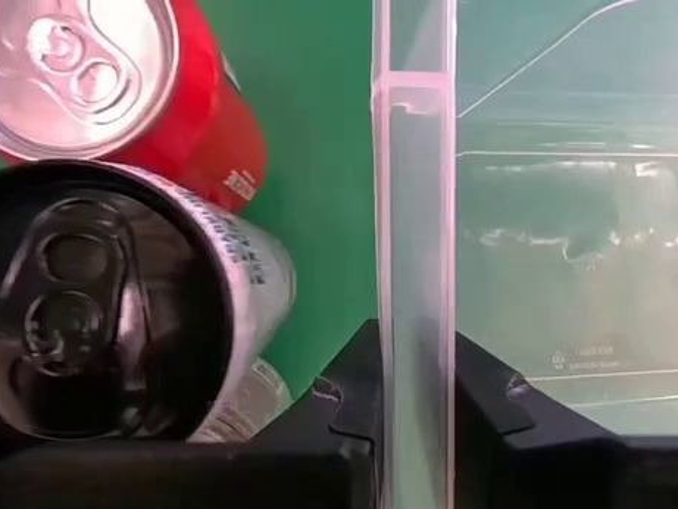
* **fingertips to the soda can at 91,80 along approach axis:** 0.023 m
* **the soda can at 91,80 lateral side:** left
